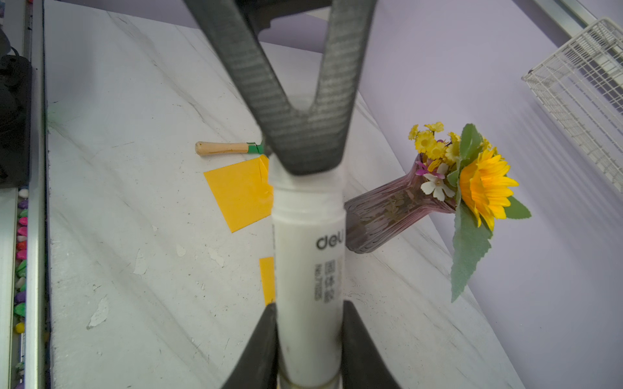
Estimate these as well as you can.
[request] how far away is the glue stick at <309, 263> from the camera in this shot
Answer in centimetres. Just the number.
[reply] 6.9
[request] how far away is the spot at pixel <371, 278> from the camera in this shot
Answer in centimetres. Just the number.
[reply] 43.0
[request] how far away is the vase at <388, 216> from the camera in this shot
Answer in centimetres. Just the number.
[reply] 34.6
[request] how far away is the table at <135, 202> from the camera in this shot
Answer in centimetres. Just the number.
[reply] 31.1
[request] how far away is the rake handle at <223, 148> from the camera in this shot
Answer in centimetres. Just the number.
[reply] 38.9
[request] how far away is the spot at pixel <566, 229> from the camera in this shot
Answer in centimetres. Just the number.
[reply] 41.4
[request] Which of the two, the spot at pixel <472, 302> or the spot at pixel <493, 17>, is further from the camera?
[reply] spot at pixel <472, 302>
